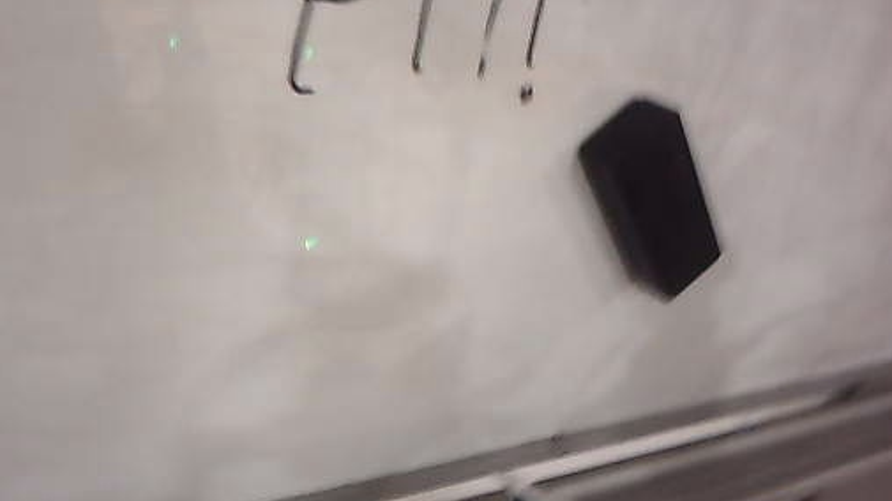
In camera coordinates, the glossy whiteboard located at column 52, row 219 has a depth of 32 centimetres.
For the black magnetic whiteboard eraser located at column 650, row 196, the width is 6 centimetres.
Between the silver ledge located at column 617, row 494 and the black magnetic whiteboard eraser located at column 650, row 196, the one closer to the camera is the black magnetic whiteboard eraser.
